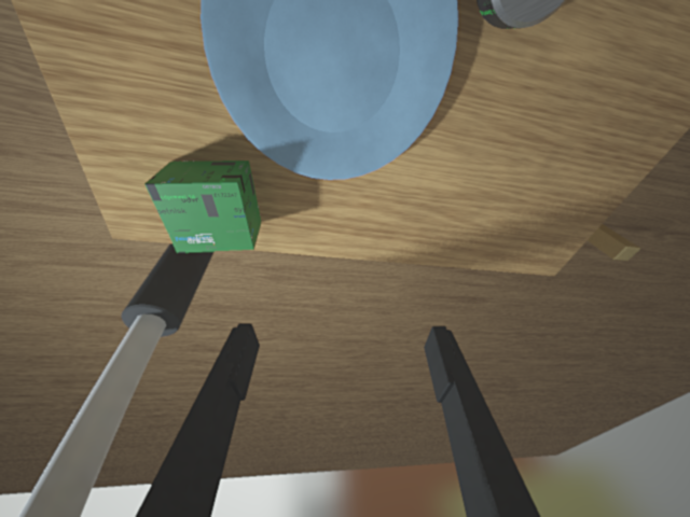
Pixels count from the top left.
Which way should the end effector shift to line up with the box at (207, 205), left or right?
left
How big is the sideways gap from the hand to the plate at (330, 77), and which way?
0.015 meters left
What's the straight-line gap from fingertip to the surface at (577, 83)?
roughly 0.406 meters
In this image, how far are the gripper's fingertips from the surface at (367, 246)?
roughly 0.313 meters
How far do I shift left or right to line up with the surface at (644, 22)?
0.312 meters right
